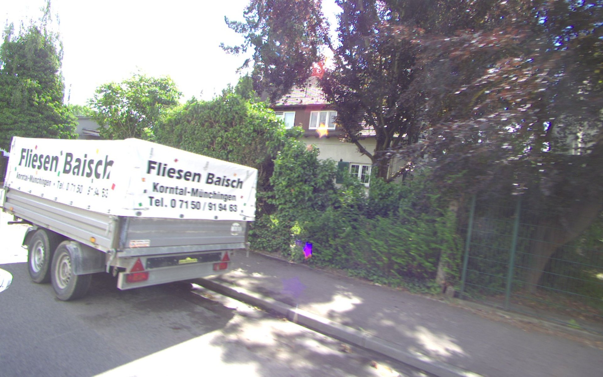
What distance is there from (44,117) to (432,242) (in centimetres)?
1902

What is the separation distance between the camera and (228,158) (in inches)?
299

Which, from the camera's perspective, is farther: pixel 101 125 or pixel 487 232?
pixel 101 125

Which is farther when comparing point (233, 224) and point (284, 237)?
point (284, 237)

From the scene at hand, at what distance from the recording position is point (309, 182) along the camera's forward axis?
660 cm

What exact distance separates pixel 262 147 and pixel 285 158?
880 mm

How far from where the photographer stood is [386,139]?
37.2 feet

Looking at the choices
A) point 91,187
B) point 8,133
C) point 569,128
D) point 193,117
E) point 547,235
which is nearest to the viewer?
point 91,187

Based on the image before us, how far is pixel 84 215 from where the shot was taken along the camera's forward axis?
3258mm

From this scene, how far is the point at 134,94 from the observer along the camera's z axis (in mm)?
11897

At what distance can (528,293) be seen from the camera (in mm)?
5142

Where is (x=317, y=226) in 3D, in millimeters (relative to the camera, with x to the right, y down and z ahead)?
(286, 551, 5935)

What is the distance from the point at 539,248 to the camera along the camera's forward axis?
17.1 feet

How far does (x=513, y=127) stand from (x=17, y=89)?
20949mm

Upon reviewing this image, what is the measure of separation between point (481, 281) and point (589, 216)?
186cm

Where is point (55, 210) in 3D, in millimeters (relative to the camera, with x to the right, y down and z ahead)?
(-2867, 154, 3596)

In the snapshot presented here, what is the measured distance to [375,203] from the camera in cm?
650

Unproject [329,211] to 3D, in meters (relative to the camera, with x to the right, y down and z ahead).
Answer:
(0.52, 0.27, 5.98)

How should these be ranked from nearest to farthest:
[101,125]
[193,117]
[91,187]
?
[91,187] < [193,117] < [101,125]

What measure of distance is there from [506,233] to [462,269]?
1038 millimetres

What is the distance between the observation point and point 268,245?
266 inches

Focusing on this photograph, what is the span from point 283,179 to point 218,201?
2.84 meters
